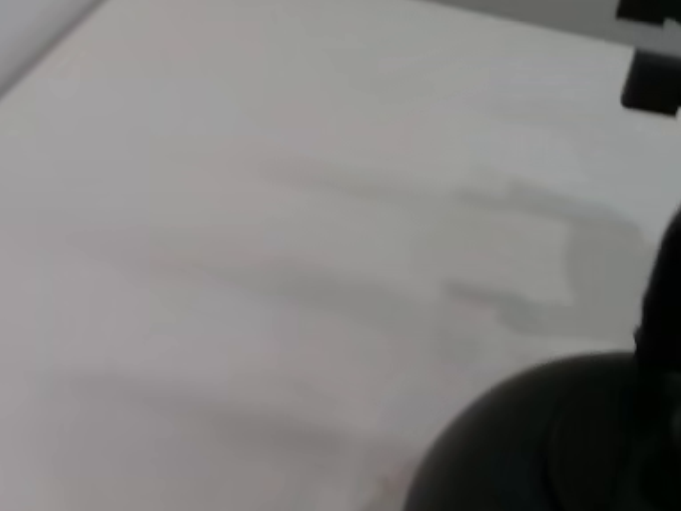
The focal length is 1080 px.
Depth of the spot at (31,462) from the viewer?
Looks like 32.8cm.
If you stretched a string from the spot at (31,462) straight to the spot at (562,38), how long would it be?
About 34.9cm apart.
Depth estimate for the spot at (73,454), please.
Its depth is about 33.1cm.
